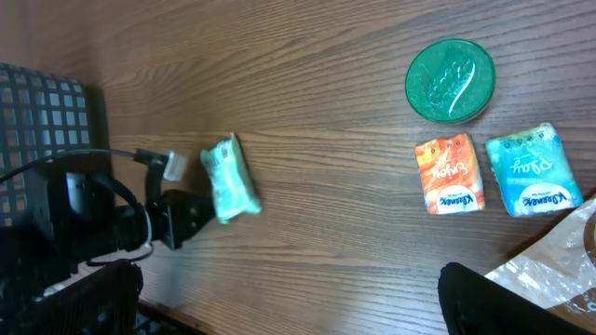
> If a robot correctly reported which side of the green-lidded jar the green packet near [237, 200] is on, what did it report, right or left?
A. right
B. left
B.
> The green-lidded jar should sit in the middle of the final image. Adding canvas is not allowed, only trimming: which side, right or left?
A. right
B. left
B.
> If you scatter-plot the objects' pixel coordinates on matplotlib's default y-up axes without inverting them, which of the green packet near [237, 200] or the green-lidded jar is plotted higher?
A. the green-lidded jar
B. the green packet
B.
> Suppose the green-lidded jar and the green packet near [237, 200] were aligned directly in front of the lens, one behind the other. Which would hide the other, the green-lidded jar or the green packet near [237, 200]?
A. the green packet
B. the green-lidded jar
B.
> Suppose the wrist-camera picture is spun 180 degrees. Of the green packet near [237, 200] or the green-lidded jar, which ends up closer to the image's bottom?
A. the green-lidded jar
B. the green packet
A.
